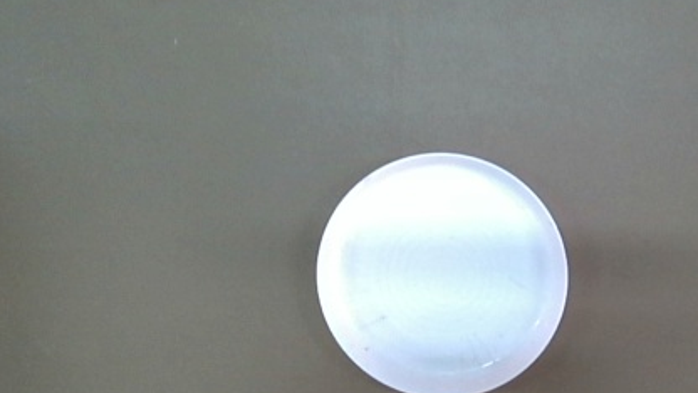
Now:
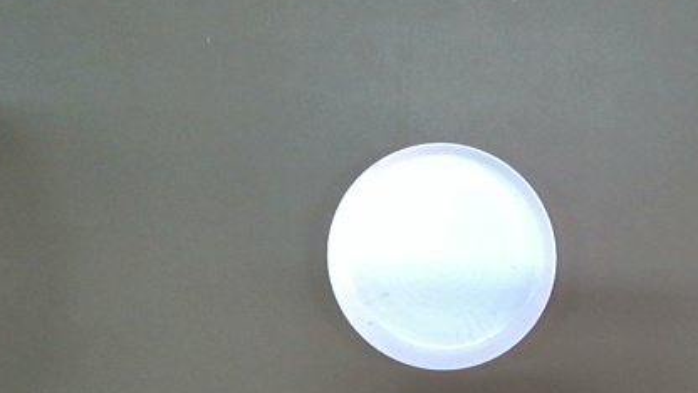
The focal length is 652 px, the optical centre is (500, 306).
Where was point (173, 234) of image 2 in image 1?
[147, 257]
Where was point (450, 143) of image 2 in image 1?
[449, 153]
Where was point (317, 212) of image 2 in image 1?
[305, 230]
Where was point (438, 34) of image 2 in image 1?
[432, 30]
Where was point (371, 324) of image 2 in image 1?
[367, 351]
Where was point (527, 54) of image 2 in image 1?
[532, 51]
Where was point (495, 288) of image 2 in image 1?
[501, 307]
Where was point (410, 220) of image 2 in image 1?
[406, 237]
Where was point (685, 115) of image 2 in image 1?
out of view
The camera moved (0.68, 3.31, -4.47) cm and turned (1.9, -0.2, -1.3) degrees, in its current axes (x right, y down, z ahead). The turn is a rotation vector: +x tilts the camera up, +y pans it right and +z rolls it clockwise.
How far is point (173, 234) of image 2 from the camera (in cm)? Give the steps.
Match in image 1: (147, 257)
Lens distortion: small
Corrected for the turn = (147, 257) rotated by (-1.9, 0.2, 1.3) degrees = (152, 271)
Disparity in y = 271 − 234 = 37 px
Pixels from centre = 271 − 306 = -35 px
Depth = (focal length × move down − pixels from centre × move ahead) ÷ disparity = (652 × 3.31 − (-35) × (-4.47)) ÷ 37 = (2158.12 − 156.45) ÷ 37 = 2001.67 ÷ 37 = 54.1 cm
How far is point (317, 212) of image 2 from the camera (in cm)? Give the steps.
Match in image 1: (305, 230)
Lens distortion: small
Corrected for the turn = (305, 230) rotated by (-1.9, 0.2, 1.3) degrees = (310, 248)
Disparity in y = 248 − 212 = 36 px
Pixels from centre = 248 − 306 = -58 px
Depth = (focal length × move down − pixels from centre × move ahead) ÷ disparity = (652 × 3.31 − (-58) × (-4.47)) ÷ 36 = (2158.12 − 259.26) ÷ 36 = 1898.86 ÷ 36 = 52.7 cm
